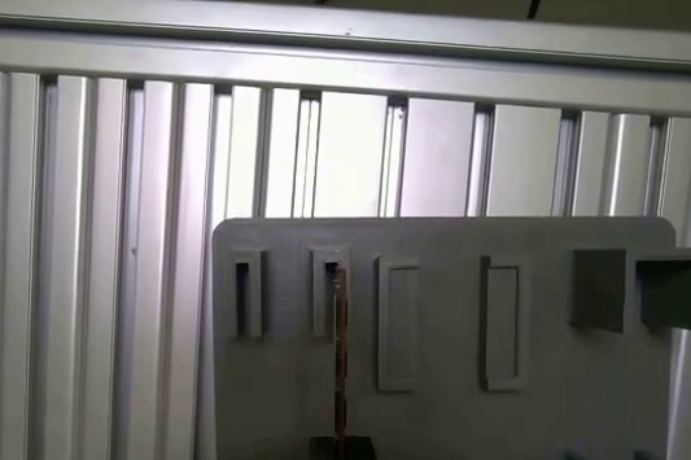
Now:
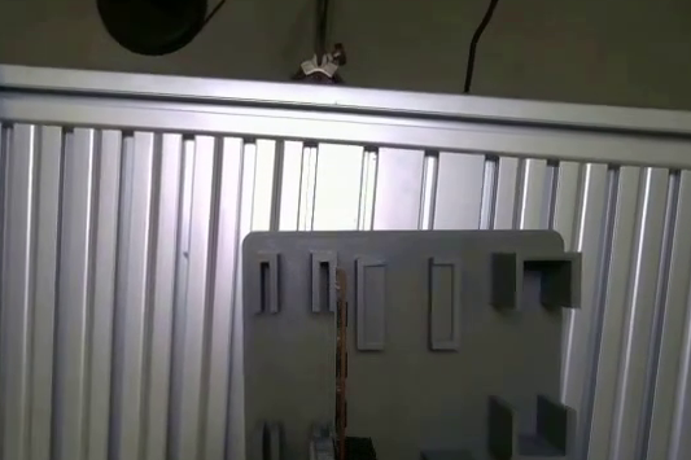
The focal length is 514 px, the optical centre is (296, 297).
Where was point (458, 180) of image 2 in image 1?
[521, 145]
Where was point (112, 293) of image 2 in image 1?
[27, 305]
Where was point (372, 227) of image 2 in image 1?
[399, 211]
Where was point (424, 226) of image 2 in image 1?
[472, 209]
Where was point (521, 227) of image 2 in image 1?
[612, 212]
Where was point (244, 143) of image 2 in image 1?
[215, 91]
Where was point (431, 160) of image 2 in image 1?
[483, 116]
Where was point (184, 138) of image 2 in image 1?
[130, 84]
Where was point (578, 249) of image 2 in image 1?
out of view
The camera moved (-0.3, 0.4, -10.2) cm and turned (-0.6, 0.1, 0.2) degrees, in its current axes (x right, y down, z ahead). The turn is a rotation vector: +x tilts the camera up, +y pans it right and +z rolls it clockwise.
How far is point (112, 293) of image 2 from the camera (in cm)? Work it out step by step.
Same point in image 1: (27, 305)
Lens distortion: small
Without the rotation = (27, 305) rotated by (0.6, -0.1, -0.2) degrees = (26, 301)
Parallax in x = 26 − 112 = -86 px
Pixels from centre = 26 − 296 = -270 px
Depth = (focal length × move right − pixels from centre × move ahead) ÷ parallax = (514 × (-0.3) − (-270) × (-10.2)) ÷ (-86) = (-154.2 − 2754) ÷ (-86) = -2908.2 ÷ (-86) = 33.8 cm
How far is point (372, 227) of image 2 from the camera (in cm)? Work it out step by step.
Same point in image 1: (399, 211)
Lens distortion: small
Without the rotation = (399, 211) rotated by (0.6, -0.1, -0.2) degrees = (398, 205)
Parallax in x = 398 − 372 = 26 px
Pixels from centre = 398 − 296 = 102 px
Depth = (focal length × move right − pixels from centre × move ahead) ÷ parallax = (514 × (-0.3) − 102 × (-10.2)) ÷ 26 = (-154.2 − (-1040.4)) ÷ 26 = 886.2 ÷ 26 = 34.1 cm
